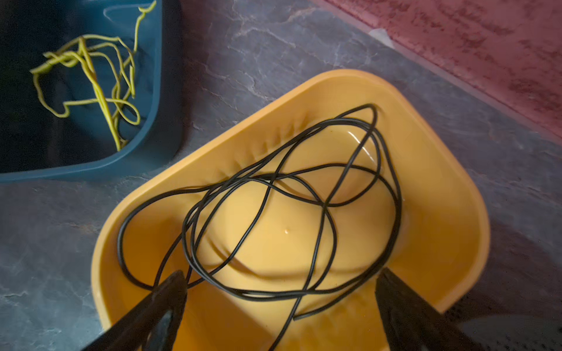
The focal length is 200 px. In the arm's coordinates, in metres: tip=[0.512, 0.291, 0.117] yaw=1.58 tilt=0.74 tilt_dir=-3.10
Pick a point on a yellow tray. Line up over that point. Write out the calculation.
Yellow tray: at (262, 271)
Going straight down, the gripper lands at: (278, 257)
Offset right in the picture ≈ -0.015 m
Offset up in the picture ≈ -0.012 m
Picture right, in the arm's axes = (cos(yaw), sin(yaw)) = (cos(1.58), sin(1.58)) = (-0.009, 1.000)
Picture up, in the arm's axes = (-sin(yaw), cos(yaw)) = (-1.000, -0.009)
Move = offset right × picture right + offset up × picture up = -0.015 × (-0.009, 1.000) + (-0.012) × (-1.000, -0.009) = (0.012, -0.015) m
Target = tip + move = (0.512, 0.291) + (0.012, -0.015) = (0.524, 0.276) m
Distance to move = √(0.012² + (-0.015)²) = 0.019 m
Lined up already (within 0.02 m)? 0.019 < 0.02, so yes
